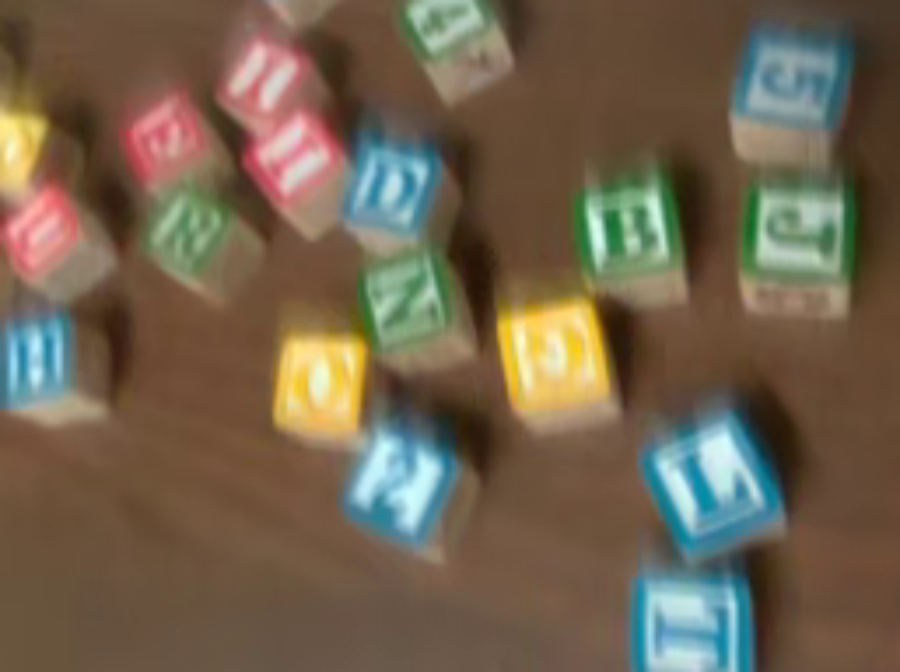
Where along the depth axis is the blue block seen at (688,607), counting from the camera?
approx. 30.1 cm
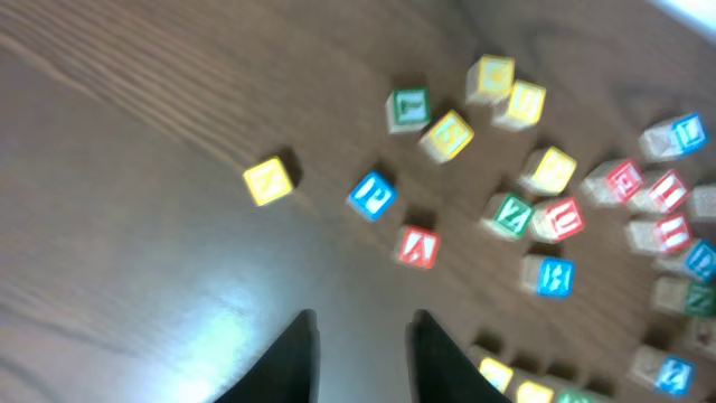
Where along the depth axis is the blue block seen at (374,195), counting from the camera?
approx. 30.4 cm
